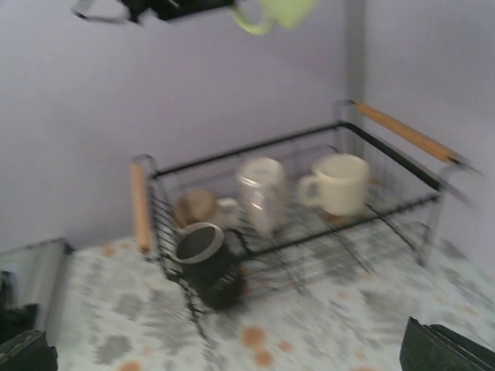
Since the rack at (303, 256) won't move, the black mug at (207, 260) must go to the right in the image to meet it.
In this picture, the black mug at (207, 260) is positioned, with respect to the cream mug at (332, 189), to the left.
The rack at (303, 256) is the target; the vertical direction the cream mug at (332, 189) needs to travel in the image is down.
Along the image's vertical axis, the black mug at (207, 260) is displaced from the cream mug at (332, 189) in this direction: down.
